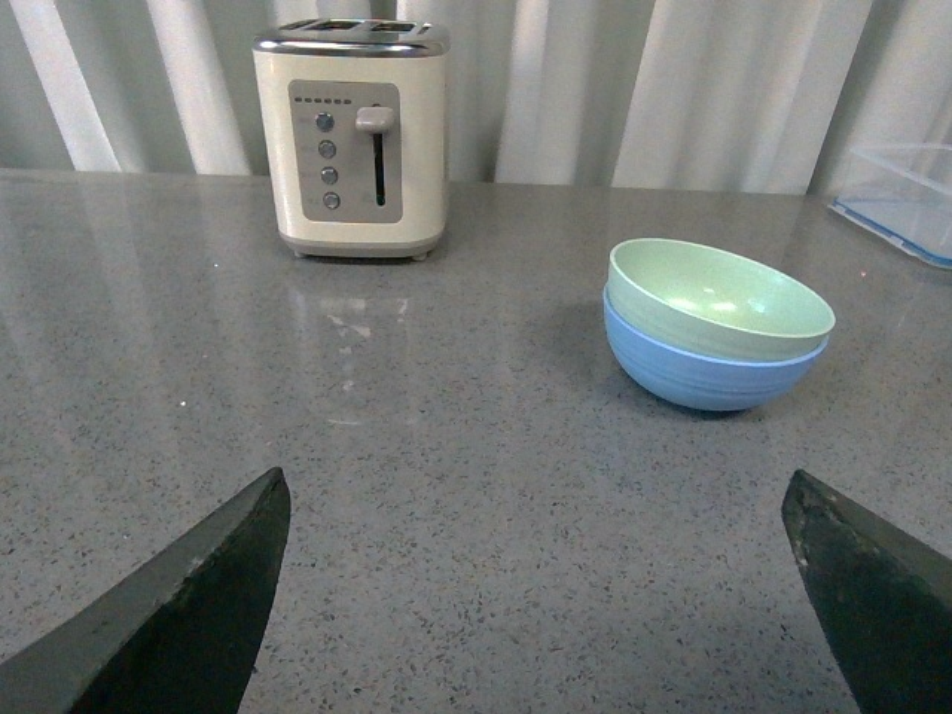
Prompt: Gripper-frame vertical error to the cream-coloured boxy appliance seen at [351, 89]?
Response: The vertical component of the cream-coloured boxy appliance seen at [351, 89]'s offset from the gripper axis, in the wrist image, is 2.6 centimeters up.

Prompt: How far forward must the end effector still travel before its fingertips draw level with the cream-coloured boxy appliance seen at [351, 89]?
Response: Only counting the approach direction, the cream-coloured boxy appliance seen at [351, 89] is forward of the fingertip plane by 41.8 centimeters.

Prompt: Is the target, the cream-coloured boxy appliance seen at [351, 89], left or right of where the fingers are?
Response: Aligning the TCP with the cream-coloured boxy appliance seen at [351, 89] requires a shift to the left.

